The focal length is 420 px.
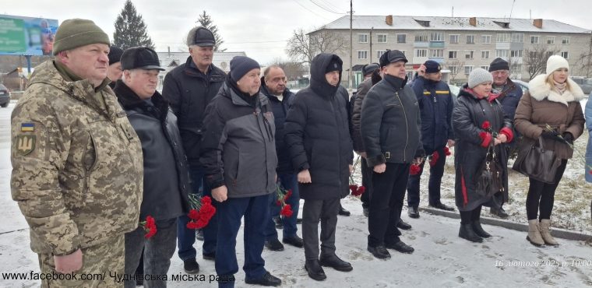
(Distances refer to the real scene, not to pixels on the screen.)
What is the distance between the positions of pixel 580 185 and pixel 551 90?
3.04 meters

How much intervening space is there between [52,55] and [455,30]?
69.2 metres

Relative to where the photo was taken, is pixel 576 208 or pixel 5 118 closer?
pixel 576 208

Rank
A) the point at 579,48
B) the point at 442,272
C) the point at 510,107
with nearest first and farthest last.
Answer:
the point at 442,272 → the point at 510,107 → the point at 579,48

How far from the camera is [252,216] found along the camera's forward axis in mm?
3473

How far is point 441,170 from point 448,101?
957 millimetres

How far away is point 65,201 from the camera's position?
2.01 m

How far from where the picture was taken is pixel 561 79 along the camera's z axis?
4441 millimetres

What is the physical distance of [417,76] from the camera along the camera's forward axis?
19.1 feet

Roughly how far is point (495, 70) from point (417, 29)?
61386 millimetres

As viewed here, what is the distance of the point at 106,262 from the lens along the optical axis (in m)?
2.24

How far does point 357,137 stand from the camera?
174 inches

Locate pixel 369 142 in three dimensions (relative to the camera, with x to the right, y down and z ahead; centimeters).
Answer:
(71, -1, 401)

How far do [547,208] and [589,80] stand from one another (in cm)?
3665

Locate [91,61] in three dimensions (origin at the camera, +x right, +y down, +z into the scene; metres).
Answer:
(-1.05, -0.43, 2.15)

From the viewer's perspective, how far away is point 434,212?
223 inches

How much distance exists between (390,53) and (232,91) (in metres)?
1.76

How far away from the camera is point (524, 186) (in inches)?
262

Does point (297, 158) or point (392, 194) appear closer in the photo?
point (297, 158)

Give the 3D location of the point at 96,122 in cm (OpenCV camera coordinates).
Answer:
(-101, -11, 213)

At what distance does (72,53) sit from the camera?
2105mm

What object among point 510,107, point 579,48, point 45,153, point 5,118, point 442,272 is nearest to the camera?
point 45,153

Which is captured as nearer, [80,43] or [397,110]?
[80,43]
